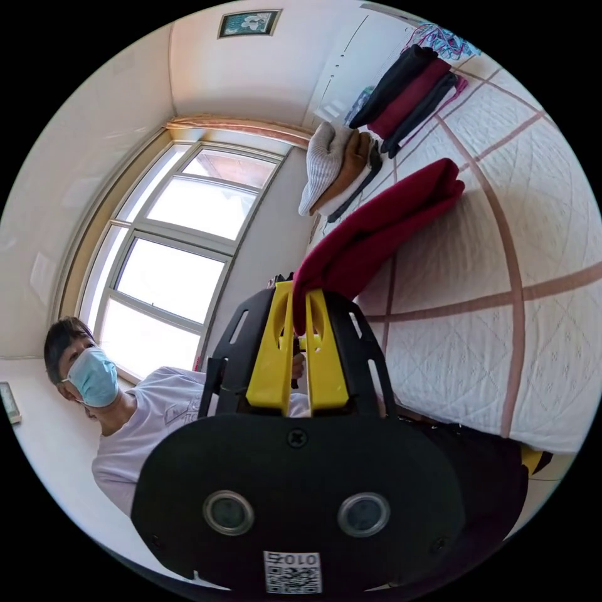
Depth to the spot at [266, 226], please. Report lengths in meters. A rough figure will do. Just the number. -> 1.4
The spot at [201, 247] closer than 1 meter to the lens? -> No.
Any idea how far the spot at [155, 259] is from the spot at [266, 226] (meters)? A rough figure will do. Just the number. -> 1.2
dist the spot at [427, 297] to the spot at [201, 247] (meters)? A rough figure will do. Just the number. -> 1.8
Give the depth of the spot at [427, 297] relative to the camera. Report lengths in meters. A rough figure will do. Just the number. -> 0.2
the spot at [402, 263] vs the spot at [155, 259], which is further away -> spot at [155, 259]
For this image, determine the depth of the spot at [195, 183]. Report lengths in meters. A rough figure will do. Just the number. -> 1.5
